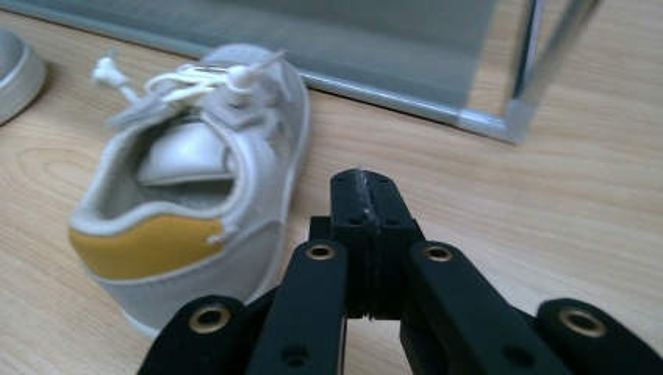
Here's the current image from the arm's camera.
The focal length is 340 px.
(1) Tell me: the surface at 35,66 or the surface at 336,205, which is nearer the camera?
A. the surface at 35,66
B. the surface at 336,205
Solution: B
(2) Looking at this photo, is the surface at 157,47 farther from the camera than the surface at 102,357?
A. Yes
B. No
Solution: A
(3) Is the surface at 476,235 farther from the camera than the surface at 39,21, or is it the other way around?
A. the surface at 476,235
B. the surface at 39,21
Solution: B
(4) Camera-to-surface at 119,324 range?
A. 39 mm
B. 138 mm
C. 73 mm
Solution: B
